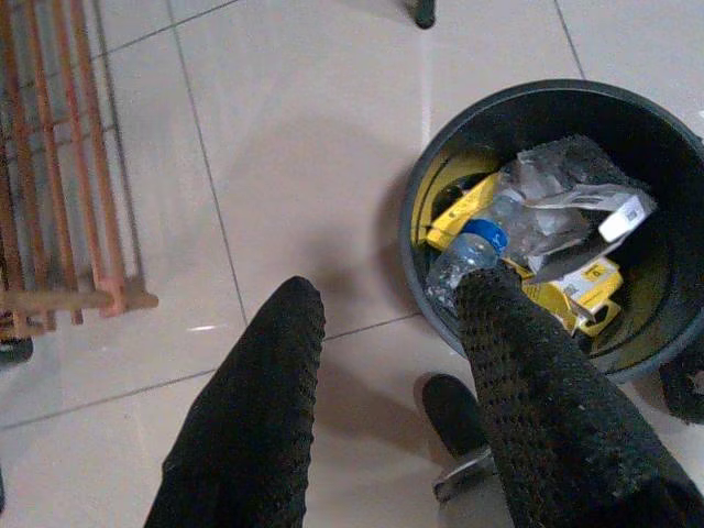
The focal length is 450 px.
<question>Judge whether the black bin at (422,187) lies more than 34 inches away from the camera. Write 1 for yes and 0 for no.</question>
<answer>0</answer>
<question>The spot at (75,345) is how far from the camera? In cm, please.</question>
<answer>Maybe 68.6 centimeters.</answer>
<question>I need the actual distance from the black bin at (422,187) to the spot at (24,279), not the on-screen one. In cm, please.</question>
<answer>Roughly 63.0 centimeters.</answer>
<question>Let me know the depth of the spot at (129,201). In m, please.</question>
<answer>0.691 meters from the camera.</answer>
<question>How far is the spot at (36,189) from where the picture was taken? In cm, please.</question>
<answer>69.3 centimeters.</answer>
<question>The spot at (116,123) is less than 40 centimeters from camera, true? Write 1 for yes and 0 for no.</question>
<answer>0</answer>
